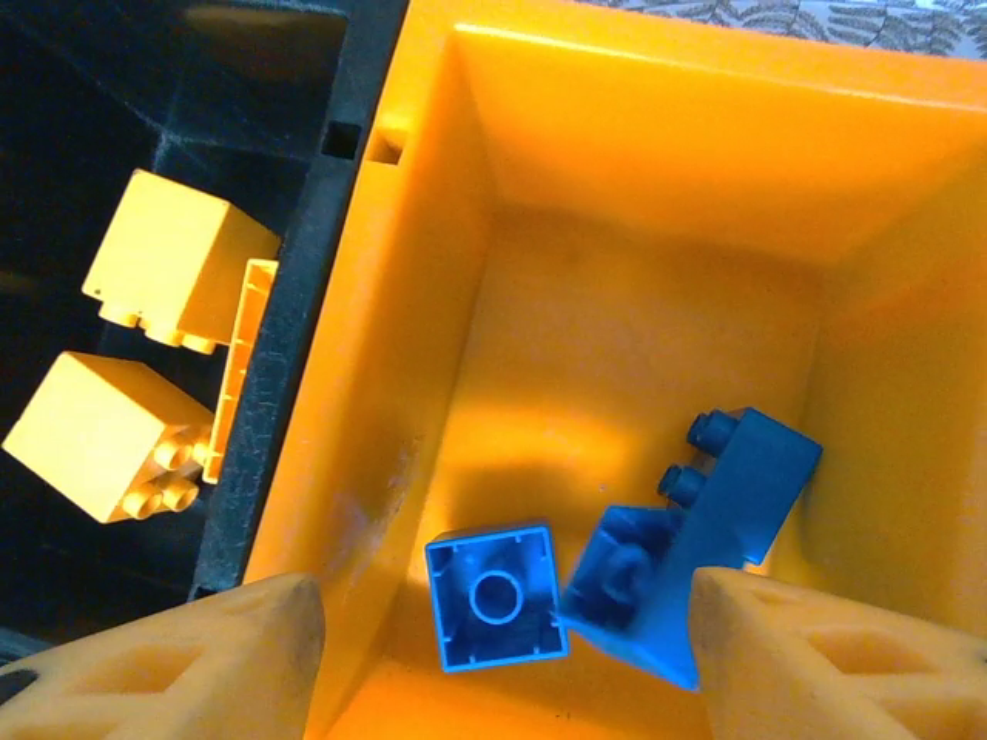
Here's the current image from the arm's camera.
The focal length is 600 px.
1. Report the depth value at the yellow-orange bin at column 648, row 154. A rough figure will do.
14 cm.
2. Could you tell me the width of the square blue brick at column 494, row 594? A rough figure will do.
3 cm.
3. how far away is the black bin at column 309, row 293 from the camera in this shot
A rough figure will do.
11 cm.
4. Looking at this photo, what's the depth of the longer blue brick at column 741, row 478? A rough figure will do.
14 cm.
5. Estimate depth: the square blue brick at column 494, row 594. A rough figure will do.
15 cm.
